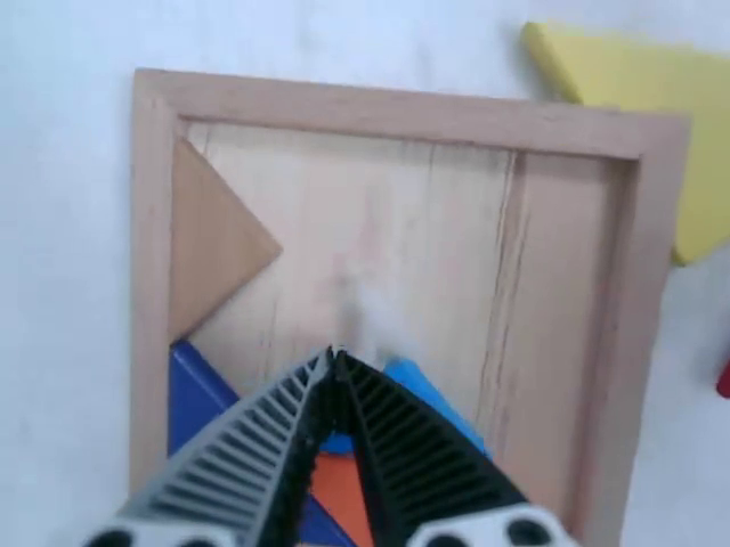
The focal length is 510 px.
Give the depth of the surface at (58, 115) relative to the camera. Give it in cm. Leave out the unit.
13.6

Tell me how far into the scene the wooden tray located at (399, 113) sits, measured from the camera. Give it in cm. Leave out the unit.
12.9

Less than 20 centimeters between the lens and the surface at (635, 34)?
yes

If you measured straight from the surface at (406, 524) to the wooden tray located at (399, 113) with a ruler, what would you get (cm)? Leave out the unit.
9.3

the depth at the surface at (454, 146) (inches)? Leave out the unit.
5.1

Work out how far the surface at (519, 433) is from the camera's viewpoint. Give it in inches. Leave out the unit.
5.4

